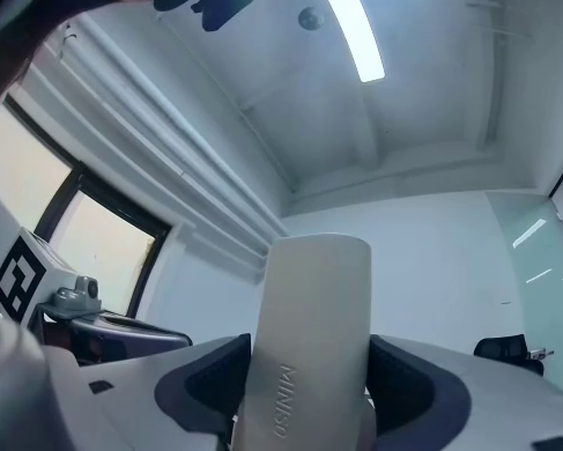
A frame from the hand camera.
How far away from the viewer does the case @ (x=308, y=381) sit? Report lengths in m.

0.06m.

camera to the spot at pixel (x=287, y=126) distance pls
Report lengths in m.

2.25m.

depth of the spot at pixel (x=319, y=134)
Report lengths in m.

2.27m.

If I'm looking through this camera, how far away is the spot at pixel (x=399, y=167)? Report lengths in m.

2.04m.

The spot at pixel (x=431, y=303) vs the spot at pixel (x=247, y=272): is the first one farther from the camera? True or false?

False.

Estimate the camera's range to the spot at pixel (x=168, y=135). Report lengths in m.

1.02m.

Checking: how far is the case @ (x=308, y=381) from the spot at pixel (x=319, y=134)? Report lengths in m.

2.62m.

How far would I have to move to get from the spot at pixel (x=287, y=126) to the spot at pixel (x=168, y=135) in a straight line? Report lengths in m.

1.65m.

